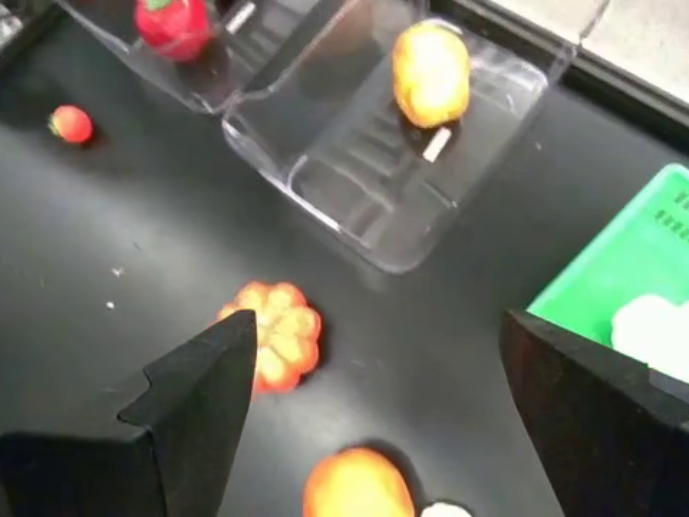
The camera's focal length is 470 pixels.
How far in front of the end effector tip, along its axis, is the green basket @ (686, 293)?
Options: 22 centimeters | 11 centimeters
22 centimeters
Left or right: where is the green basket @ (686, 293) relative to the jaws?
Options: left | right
right
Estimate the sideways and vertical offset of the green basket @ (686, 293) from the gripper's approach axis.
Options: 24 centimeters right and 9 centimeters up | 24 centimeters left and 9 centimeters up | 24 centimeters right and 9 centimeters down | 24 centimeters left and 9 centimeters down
24 centimeters right and 9 centimeters down
